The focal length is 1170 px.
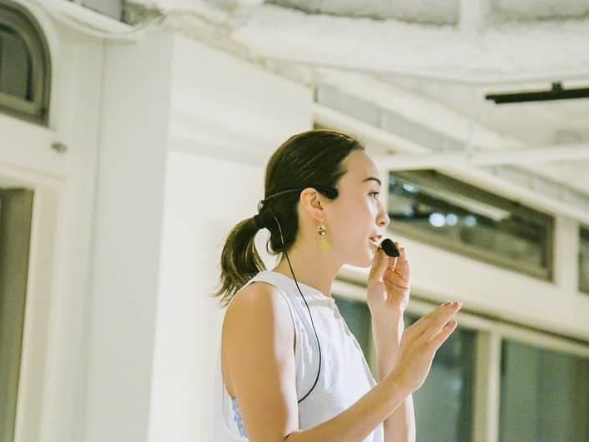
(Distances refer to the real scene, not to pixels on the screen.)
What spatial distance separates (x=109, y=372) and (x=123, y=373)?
0.05 metres

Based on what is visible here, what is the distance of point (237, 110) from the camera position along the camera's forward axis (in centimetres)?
396

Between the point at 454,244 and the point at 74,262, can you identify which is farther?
the point at 454,244

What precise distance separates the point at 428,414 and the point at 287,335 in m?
4.38

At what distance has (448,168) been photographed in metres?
5.60

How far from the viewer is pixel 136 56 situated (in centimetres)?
377

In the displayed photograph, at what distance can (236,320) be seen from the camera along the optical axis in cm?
154

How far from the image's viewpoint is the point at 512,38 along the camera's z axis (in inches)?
143

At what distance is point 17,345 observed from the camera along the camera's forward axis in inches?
140

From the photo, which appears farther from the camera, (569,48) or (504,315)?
(504,315)

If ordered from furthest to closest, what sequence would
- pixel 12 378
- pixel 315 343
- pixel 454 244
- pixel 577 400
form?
pixel 577 400, pixel 454 244, pixel 12 378, pixel 315 343

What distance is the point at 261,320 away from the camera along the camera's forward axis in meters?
1.52

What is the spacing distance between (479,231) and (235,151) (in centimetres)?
235

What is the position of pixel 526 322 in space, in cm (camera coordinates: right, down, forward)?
(126, 55, 634)

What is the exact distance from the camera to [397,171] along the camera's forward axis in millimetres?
5266

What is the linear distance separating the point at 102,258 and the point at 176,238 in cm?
24

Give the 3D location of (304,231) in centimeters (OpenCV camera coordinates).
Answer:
(2, 2, 171)

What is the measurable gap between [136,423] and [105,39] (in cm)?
123

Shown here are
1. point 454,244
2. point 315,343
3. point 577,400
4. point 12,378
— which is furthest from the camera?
point 577,400

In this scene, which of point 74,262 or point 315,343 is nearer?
point 315,343

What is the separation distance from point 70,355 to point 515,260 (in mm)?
3118

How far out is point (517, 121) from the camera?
579 centimetres

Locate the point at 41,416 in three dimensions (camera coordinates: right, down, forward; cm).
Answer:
(-76, 59, 355)
